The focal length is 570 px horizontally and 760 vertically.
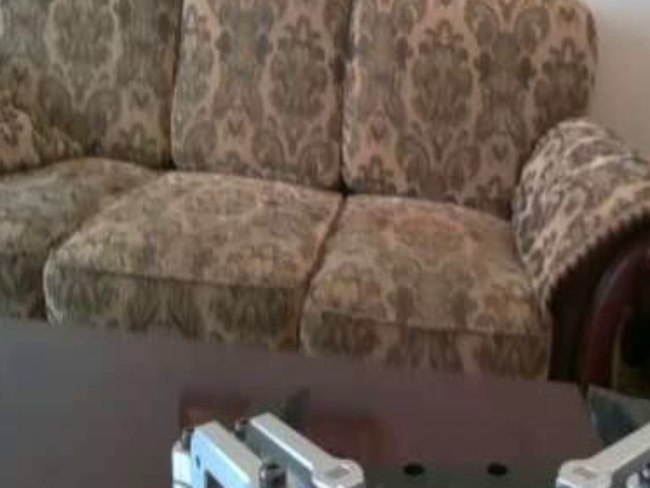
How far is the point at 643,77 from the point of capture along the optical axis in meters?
1.850

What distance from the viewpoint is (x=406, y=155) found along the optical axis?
1696mm

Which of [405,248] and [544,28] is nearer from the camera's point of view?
[405,248]

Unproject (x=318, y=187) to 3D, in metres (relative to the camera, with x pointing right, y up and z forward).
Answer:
(-0.015, 0.132, 1.764)

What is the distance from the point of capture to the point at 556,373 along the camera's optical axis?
1166mm

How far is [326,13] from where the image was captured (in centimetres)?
173.7

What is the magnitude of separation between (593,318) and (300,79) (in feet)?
3.336

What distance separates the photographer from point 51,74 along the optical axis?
6.077 ft

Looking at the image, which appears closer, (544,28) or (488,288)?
(488,288)

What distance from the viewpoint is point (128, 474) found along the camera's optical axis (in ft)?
2.188

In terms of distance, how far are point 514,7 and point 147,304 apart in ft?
3.858

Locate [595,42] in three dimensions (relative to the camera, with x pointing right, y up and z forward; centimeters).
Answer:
(81.6, 45.8, 160.1)

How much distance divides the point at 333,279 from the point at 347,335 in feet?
0.333

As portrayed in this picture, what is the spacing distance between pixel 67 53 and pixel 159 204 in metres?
0.617

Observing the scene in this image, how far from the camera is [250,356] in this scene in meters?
0.876

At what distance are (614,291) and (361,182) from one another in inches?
32.07

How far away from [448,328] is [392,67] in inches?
29.34

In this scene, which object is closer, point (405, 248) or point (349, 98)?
point (405, 248)

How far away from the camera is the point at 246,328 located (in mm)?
1231

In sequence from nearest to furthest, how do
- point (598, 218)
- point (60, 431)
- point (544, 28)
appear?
point (60, 431) → point (598, 218) → point (544, 28)

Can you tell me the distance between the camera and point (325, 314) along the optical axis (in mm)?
1203

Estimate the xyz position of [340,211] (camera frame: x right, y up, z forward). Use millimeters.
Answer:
(50, 71, 1629)

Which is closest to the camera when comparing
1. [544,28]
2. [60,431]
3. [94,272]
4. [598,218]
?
[60,431]
